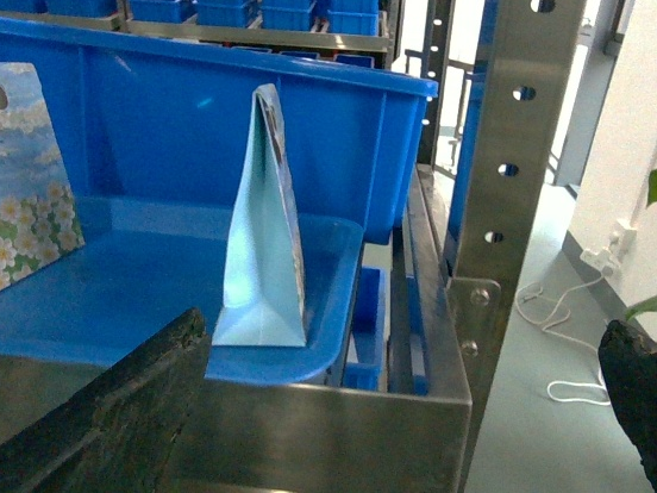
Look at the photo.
Give the along-axis distance from the fingertip plane to the flower gift bag at (25, 225). Give it in millimeters. About 227 mm
How much do the fingers need to go left or right to get in line with the flower gift bag at (25, 225) in millimeters? Left 269 mm
